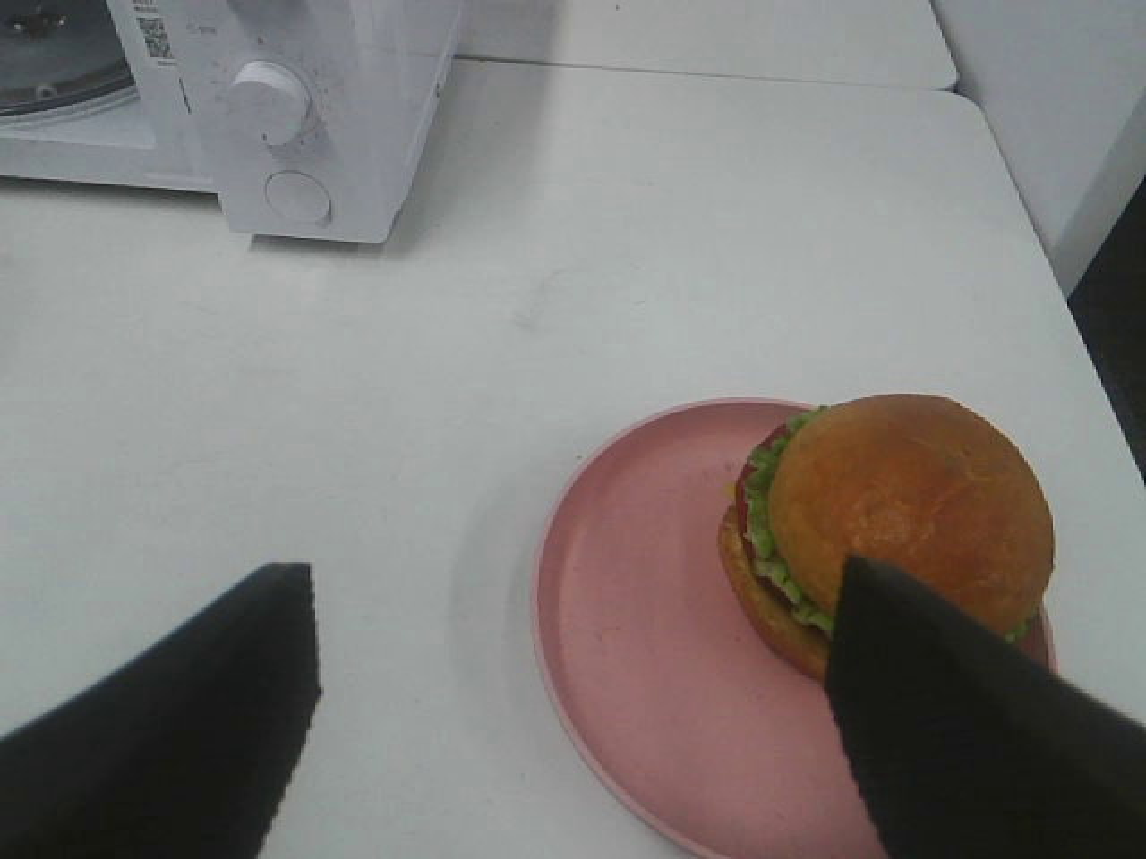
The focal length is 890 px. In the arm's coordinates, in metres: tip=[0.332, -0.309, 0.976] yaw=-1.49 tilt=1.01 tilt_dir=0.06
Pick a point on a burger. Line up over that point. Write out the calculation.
Burger: at (889, 516)
Where the gripper would land: below the picture
Offset right in the picture ~ 0.117 m
Offset up in the picture ~ 0.102 m
Picture right, in the arm's axes = (cos(yaw), sin(yaw)) = (cos(-1.49), sin(-1.49)) = (0.081, -0.997)
Picture up, in the arm's axes = (-sin(yaw), cos(yaw)) = (0.997, 0.081)
Move = offset right * picture right + offset up * picture up = 0.117 * (0.081, -0.997) + 0.102 * (0.997, 0.081) = (0.111, -0.108) m
Target = tip + move = (0.332, -0.309) + (0.111, -0.108) = (0.443, -0.417) m
Distance to move = sqrt(0.111**2 + (-0.108)**2) = 0.155 m
Already lined up (within 0.02 m)? 0.155 >= 0.02, so no
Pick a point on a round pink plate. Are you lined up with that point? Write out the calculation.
Round pink plate: at (645, 627)
Where the gripper would land: below the picture
Offset right in the picture ~ 0.046 m
Offset up in the picture ~ 0.102 m
Picture right, in the arm's axes = (cos(yaw), sin(yaw)) = (cos(-1.49), sin(-1.49)) = (0.081, -0.997)
Picture up, in the arm's axes = (-sin(yaw), cos(yaw)) = (0.997, 0.081)
Move = offset right * picture right + offset up * picture up = 0.046 * (0.081, -0.997) + 0.102 * (0.997, 0.081) = (0.105, -0.038) m
Target = tip + move = (0.332, -0.309) + (0.105, -0.038) = (0.437, -0.347) m
Distance to move = sqrt(0.105**2 + (-0.038)**2) = 0.112 m
Lined up (within 0.02 m)? 0.112 >= 0.02, so no
